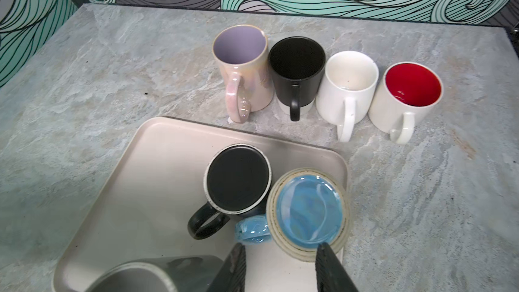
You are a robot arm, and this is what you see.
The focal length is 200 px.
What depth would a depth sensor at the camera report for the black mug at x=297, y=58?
Approximately 357 mm
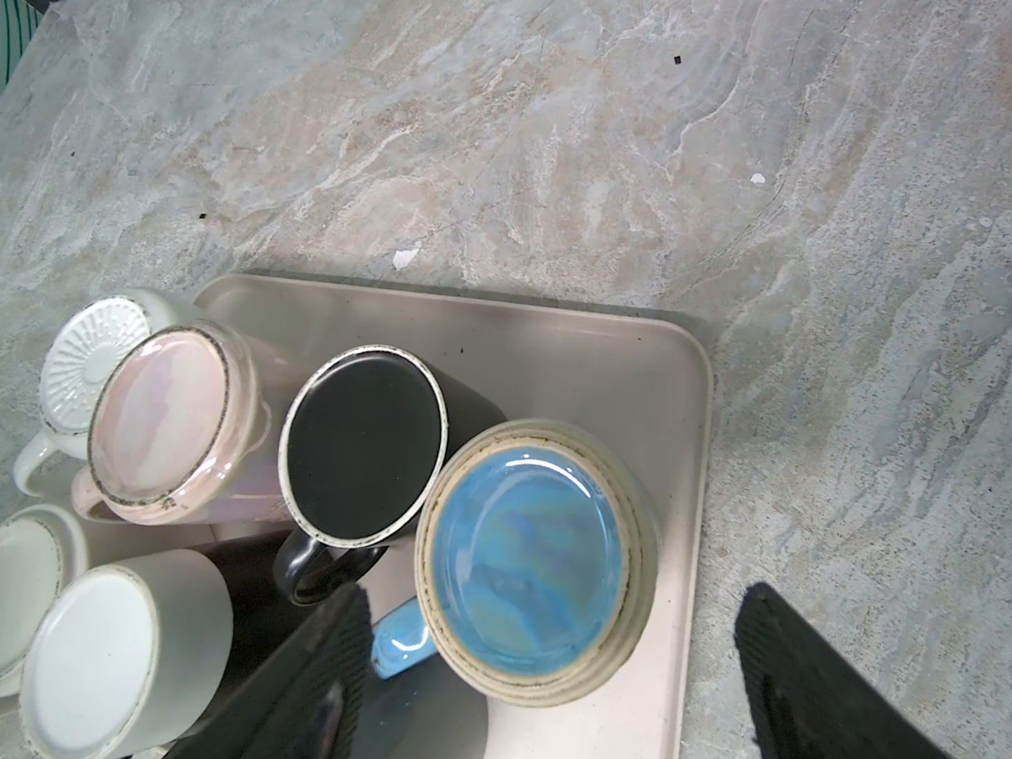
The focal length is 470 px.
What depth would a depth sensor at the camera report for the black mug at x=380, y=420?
Approximately 208 mm
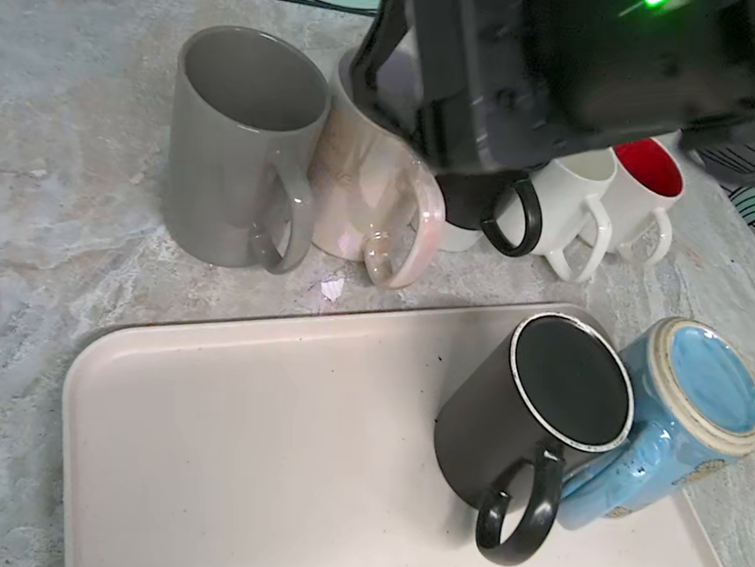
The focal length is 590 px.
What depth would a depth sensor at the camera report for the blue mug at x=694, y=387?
Approximately 335 mm
